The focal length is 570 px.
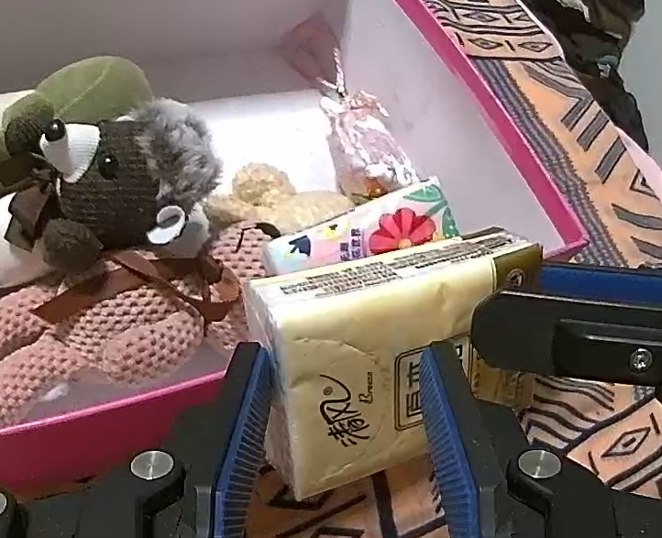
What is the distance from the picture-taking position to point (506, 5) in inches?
20.93

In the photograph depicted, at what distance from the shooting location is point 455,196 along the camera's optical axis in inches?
11.73

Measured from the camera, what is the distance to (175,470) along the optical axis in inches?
3.15

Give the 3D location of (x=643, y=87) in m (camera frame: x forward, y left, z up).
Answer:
(1.424, -0.922, 0.519)

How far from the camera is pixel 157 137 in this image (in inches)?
8.02

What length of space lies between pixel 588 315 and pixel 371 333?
0.154 feet

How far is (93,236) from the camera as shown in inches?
7.66

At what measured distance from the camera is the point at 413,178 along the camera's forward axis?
29.7 centimetres

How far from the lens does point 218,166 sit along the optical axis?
220 millimetres

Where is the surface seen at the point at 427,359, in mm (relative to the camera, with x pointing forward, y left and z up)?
(115, -20, -19)

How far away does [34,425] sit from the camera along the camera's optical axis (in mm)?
130

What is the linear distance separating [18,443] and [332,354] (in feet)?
0.311

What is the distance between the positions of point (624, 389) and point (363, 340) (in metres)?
0.283

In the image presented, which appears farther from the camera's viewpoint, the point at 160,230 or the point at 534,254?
the point at 160,230

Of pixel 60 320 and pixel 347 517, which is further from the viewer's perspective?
pixel 347 517

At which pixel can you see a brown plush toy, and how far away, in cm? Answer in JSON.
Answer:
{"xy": [112, 193], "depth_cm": 20.2}

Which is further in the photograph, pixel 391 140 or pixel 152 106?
pixel 391 140

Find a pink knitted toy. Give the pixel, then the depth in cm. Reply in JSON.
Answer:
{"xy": [52, 339], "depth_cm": 20.5}

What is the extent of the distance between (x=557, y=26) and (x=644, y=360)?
157.4 cm
